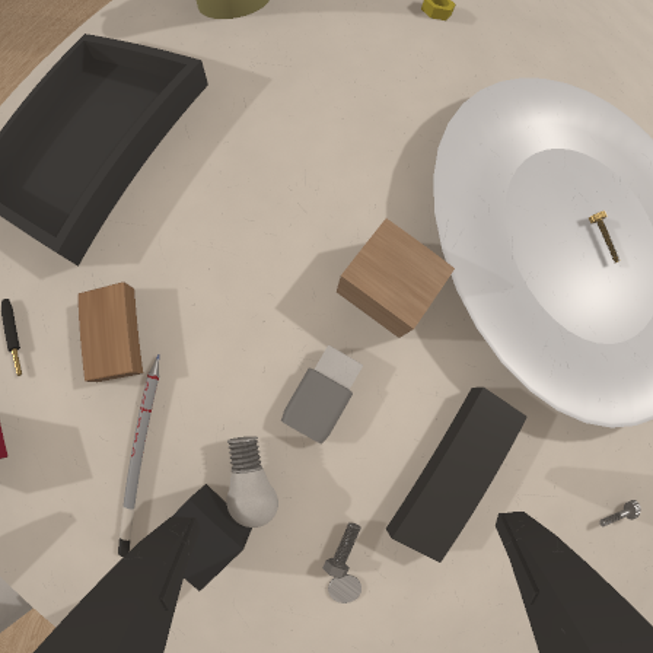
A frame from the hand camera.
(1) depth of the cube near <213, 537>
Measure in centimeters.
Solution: approximately 17.2 cm
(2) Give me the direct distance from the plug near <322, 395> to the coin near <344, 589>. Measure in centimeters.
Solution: approximately 11.8 cm
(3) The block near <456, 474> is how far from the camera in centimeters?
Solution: approximately 20.0 cm
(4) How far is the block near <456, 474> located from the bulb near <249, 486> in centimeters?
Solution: approximately 11.0 cm
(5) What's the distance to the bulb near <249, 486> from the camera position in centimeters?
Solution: approximately 18.9 cm
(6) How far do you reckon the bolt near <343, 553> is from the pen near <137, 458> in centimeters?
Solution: approximately 12.7 cm
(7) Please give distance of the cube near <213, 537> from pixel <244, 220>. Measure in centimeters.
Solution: approximately 17.7 cm
